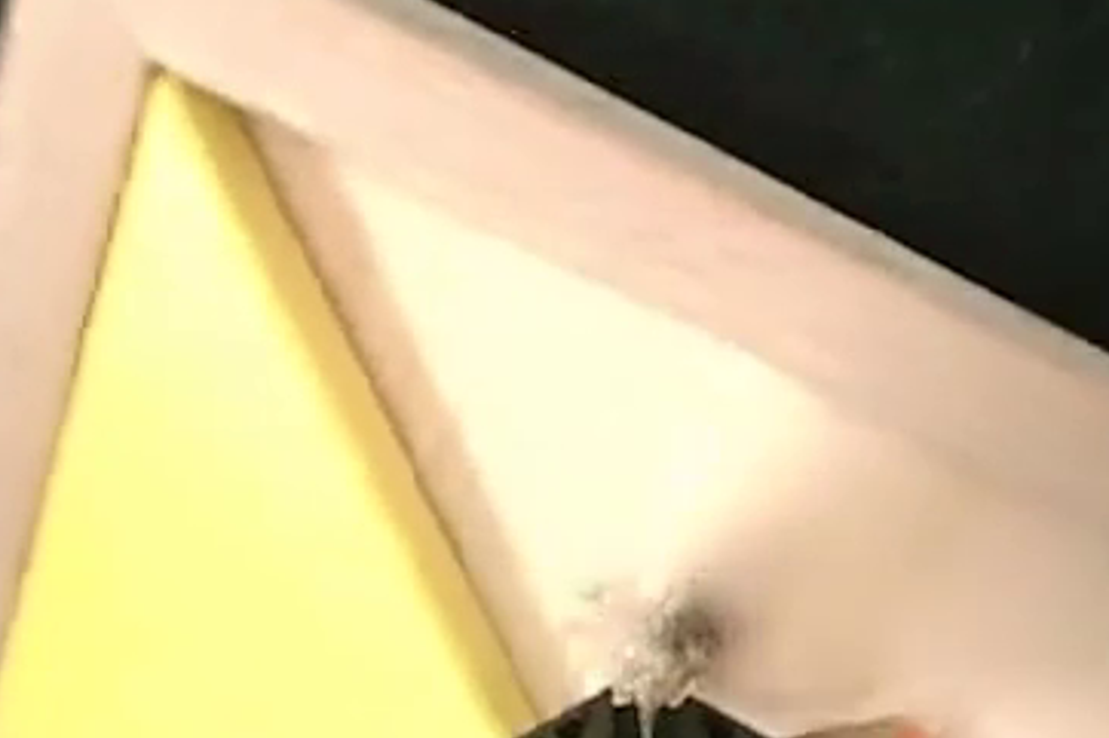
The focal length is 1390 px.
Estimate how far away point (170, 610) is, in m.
0.125
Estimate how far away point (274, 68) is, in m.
0.100
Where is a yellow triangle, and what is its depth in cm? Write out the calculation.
Position in the image: (255, 662)
Opposite edges: (43, 507), (484, 621)
Size in the image = √((484 - 43)² + (621 - 507)²) = 455 px
True size ≈ 3.9 cm
Distance = focal length × true size / size in the image = 1390 × 3.9 / 455 = 11.9 cm
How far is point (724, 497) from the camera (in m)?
0.121
